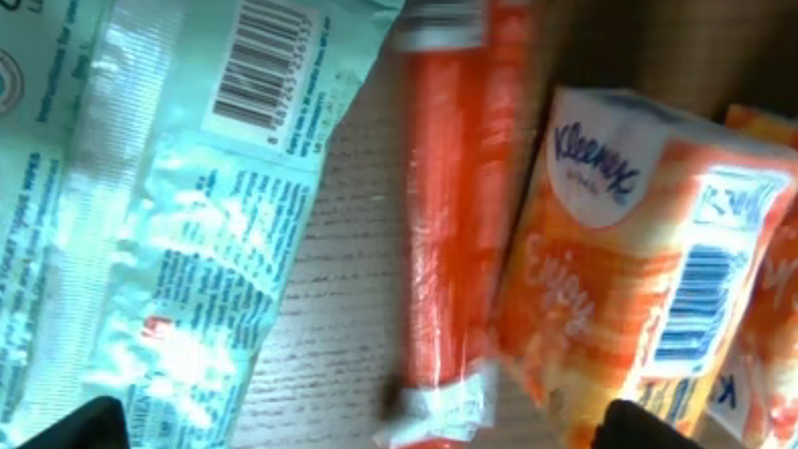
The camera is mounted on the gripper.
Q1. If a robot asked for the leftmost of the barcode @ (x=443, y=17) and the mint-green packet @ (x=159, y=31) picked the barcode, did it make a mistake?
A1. yes

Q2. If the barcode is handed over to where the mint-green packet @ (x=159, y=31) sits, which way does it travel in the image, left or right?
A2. left

